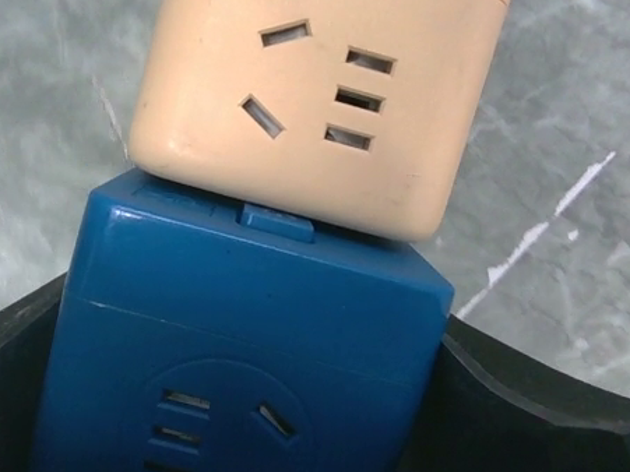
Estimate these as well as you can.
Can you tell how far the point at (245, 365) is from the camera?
roughly 9.2 centimeters
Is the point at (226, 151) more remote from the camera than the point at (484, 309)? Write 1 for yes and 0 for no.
0
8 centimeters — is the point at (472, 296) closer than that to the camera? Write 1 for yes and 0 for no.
0
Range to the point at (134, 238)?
roughly 8.8 centimeters
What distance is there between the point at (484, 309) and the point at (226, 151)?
roughly 10.4 centimeters
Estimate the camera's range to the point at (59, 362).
roughly 8.8 centimeters
